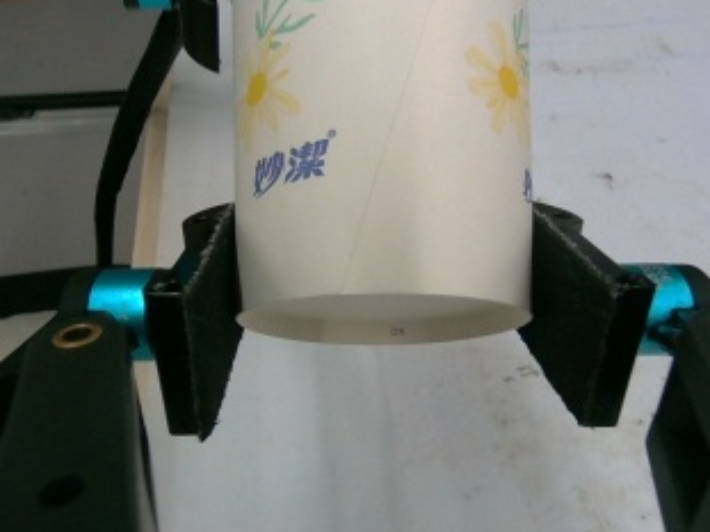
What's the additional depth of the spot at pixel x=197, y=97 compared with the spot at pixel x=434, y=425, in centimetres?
approx. 13.8 cm

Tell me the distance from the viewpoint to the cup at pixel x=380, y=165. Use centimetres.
approx. 6.9 cm

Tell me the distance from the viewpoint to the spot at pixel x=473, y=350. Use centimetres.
approx. 22.3 cm

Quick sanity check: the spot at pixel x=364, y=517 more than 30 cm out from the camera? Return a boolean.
false

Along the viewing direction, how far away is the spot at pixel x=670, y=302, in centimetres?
approx. 7.5 cm

